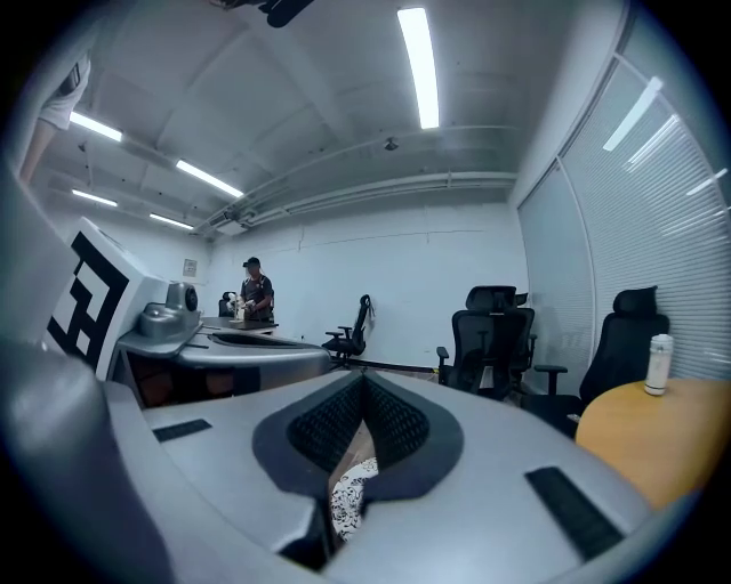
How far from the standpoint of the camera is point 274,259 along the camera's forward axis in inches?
140.93

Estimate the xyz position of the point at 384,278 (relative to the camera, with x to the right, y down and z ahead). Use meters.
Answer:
(0.282, -0.165, 2.685)

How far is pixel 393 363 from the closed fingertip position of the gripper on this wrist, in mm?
2678

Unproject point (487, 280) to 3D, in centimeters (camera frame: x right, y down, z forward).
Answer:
(169.6, -13.2, 213.4)

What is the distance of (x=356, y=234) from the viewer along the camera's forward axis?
293.5 cm

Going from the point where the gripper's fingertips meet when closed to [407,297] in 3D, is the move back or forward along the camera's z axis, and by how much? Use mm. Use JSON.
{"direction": "forward", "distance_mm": 2430}

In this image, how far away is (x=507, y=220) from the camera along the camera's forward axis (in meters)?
2.050

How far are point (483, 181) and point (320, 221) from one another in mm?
2878

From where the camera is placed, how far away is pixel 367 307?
7.989 ft

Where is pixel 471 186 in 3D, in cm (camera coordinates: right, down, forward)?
(148.1, -145.9, 200.6)

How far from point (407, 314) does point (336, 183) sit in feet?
8.789

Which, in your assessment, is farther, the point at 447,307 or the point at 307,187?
the point at 307,187

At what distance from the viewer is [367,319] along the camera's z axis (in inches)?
106.65

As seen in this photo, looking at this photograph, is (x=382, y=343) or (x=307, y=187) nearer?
(x=382, y=343)

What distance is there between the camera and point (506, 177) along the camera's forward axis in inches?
65.25

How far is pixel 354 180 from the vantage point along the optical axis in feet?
9.203

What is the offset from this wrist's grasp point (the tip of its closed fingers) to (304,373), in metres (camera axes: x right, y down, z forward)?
(-0.035, 0.005, 0.001)

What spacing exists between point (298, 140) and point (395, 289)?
2998mm

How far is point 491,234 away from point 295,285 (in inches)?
138.90

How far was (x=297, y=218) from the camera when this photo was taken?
11.364ft

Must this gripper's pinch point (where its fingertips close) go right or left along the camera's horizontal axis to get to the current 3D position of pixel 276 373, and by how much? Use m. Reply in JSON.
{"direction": "left", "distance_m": 0.047}

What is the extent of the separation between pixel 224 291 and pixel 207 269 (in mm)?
1533

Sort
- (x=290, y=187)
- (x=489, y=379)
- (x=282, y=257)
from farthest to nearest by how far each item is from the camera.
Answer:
(x=282, y=257)
(x=290, y=187)
(x=489, y=379)

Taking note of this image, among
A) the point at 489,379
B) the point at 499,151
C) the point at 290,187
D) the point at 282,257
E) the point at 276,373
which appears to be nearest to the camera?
the point at 276,373

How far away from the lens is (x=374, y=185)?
2278mm

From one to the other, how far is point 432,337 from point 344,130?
3480 mm
